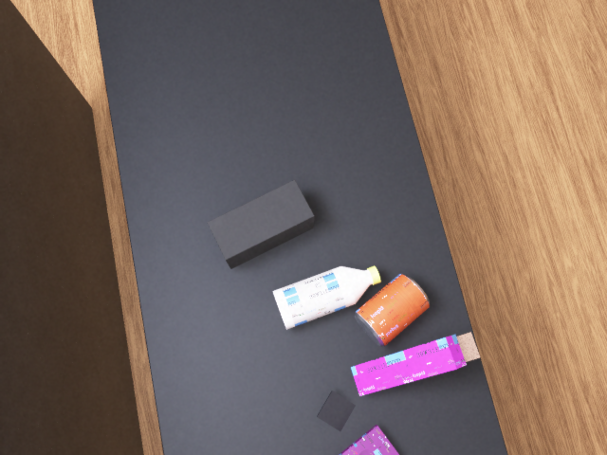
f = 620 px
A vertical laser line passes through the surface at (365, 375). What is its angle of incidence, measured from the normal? About 41°.
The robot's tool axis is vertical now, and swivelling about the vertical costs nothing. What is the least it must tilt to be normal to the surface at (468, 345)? About 0°.
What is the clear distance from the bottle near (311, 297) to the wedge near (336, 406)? About 12.0 centimeters.
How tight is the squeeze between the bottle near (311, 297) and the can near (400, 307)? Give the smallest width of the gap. About 1.0 centimeters.
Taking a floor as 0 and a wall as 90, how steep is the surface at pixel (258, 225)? About 0°.
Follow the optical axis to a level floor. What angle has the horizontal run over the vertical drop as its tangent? About 14°.
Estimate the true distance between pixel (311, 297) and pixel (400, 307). About 14.6 centimeters.
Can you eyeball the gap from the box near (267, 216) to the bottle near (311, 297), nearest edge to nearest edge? About 7.4 centimeters.
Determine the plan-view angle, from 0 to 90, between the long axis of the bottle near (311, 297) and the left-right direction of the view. About 20°.
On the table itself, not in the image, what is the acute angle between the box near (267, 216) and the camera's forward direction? About 62°.
